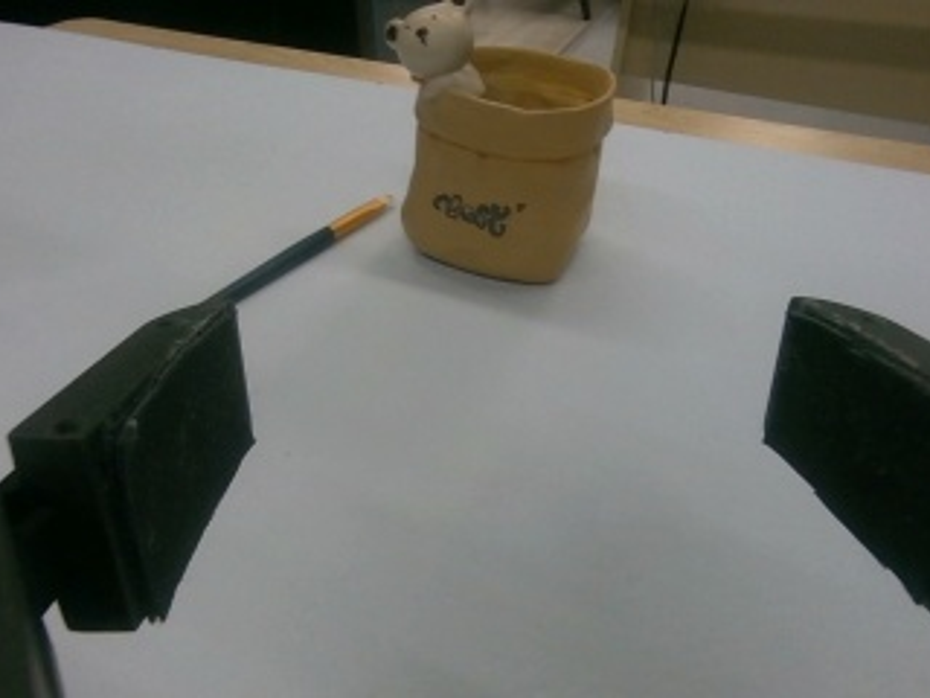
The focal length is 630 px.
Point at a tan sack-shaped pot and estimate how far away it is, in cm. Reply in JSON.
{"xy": [498, 207], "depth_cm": 25.0}
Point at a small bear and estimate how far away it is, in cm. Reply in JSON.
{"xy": [428, 36], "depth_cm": 22.2}
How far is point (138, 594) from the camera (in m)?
0.072
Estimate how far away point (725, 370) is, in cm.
23.5
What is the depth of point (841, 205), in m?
0.335
